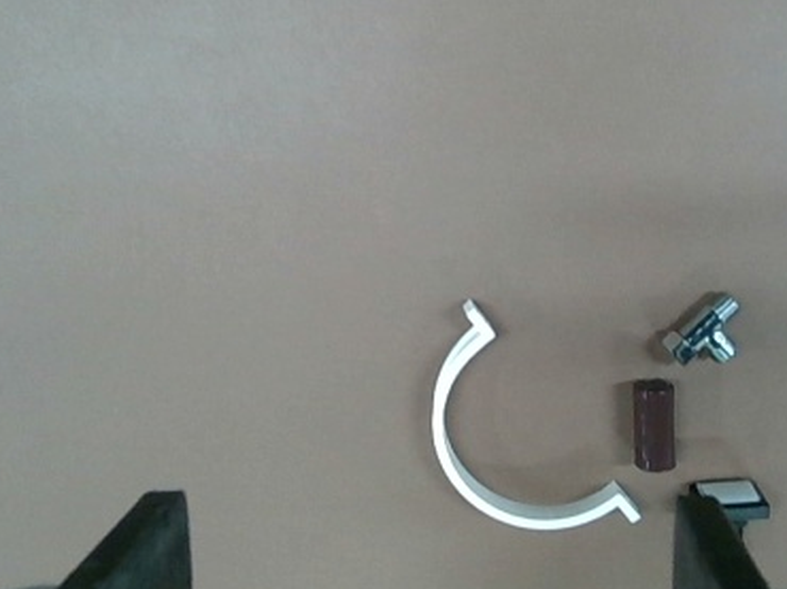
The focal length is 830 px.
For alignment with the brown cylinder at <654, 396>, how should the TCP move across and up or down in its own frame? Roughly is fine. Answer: The gripper should go 13 cm right and 9 cm down.
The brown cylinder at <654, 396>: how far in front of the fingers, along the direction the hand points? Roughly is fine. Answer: 41 cm ahead.
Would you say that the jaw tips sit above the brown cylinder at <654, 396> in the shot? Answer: No.
